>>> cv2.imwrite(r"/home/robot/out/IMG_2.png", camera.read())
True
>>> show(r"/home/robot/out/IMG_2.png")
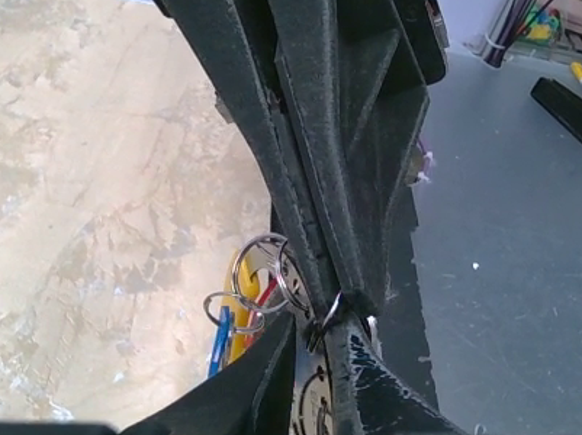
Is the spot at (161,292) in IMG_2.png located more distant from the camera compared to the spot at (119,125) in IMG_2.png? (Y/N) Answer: N
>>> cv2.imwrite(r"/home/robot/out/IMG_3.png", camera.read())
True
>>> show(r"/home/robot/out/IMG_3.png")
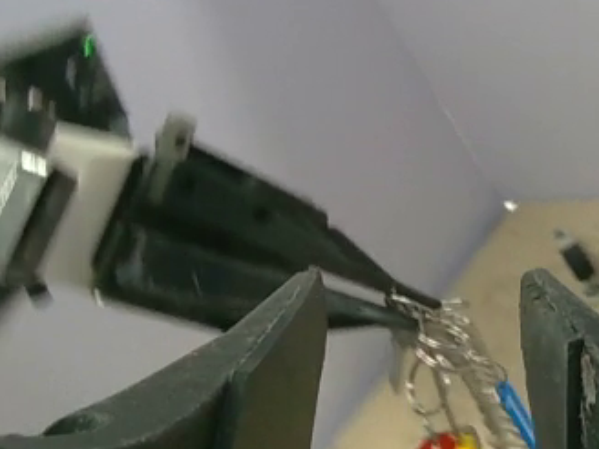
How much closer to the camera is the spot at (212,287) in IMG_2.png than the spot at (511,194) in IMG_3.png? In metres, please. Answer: 0.68 m
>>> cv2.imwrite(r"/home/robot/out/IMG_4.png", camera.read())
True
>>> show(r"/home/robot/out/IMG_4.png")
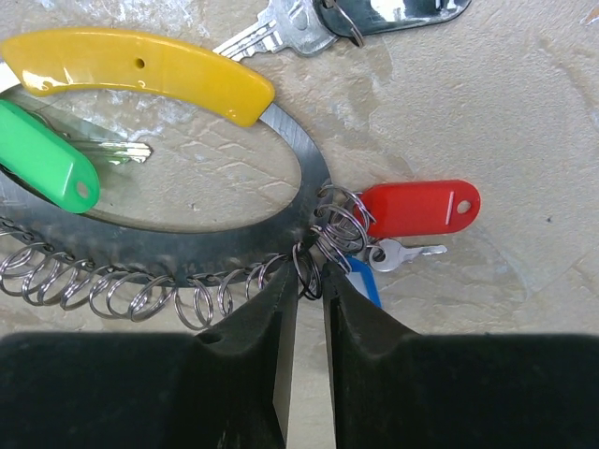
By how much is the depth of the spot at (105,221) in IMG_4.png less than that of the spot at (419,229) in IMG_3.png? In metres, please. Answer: 0.97 m
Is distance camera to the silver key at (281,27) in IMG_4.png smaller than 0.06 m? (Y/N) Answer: N
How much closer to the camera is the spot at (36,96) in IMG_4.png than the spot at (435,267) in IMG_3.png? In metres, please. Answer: 1.01 m
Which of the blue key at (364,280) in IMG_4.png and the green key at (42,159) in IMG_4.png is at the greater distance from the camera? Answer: the blue key
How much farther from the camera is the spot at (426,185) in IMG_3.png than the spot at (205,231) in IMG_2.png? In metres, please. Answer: 0.59 m
